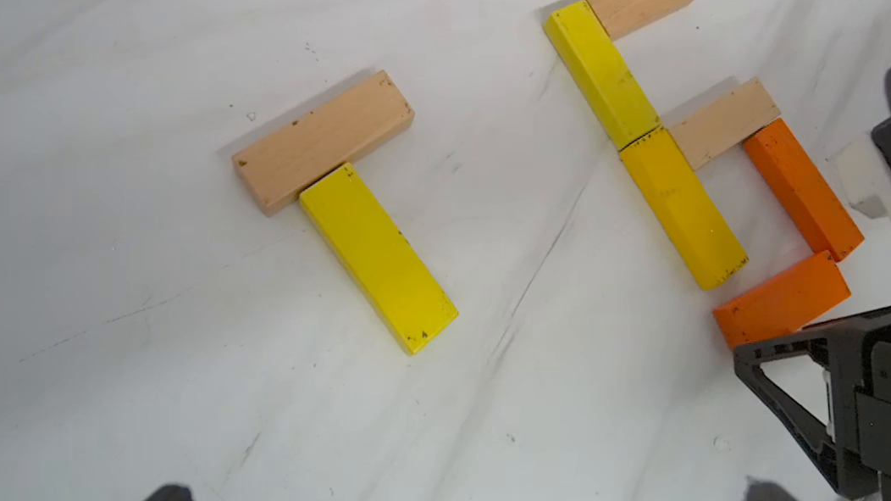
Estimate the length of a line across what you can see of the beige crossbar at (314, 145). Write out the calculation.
Physical size: about 8.7 cm
Opposite edges: (249, 187), (400, 93)
Size in the image = sqrt((400 - 249)^2 + (187 - 93)^2) = 178 px
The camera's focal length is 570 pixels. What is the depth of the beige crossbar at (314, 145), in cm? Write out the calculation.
Distance from the camera = focal length * physical size / size in the image = 570 * 8.7 / 178 = 27.9 cm
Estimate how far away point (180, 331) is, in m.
0.25
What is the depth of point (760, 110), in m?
0.37
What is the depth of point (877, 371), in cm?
21.3
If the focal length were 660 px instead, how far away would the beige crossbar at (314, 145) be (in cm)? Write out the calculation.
Distance from the camera = focal length * physical size / size in the image = 660 * 8.7 / 178 = 32.3 cm
